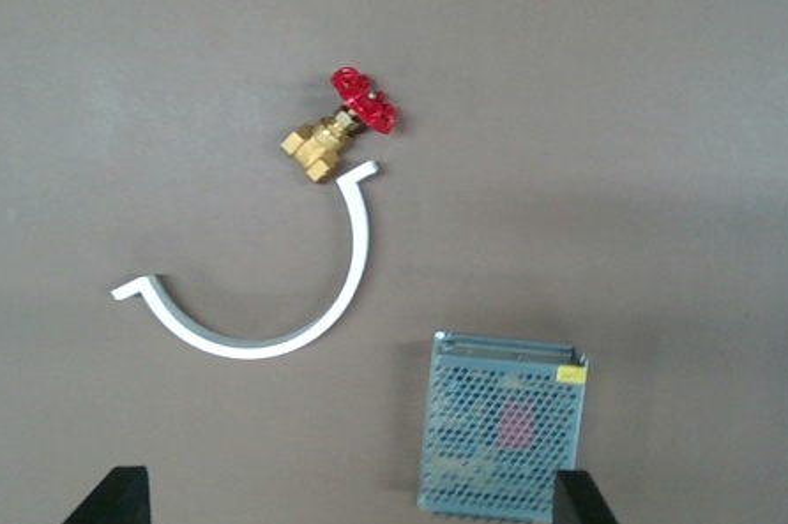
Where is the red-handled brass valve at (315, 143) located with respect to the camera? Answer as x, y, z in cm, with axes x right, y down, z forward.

(-5.2, -6.8, 44.9)

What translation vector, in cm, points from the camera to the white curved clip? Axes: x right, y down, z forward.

(-13.1, 6.2, 46.8)

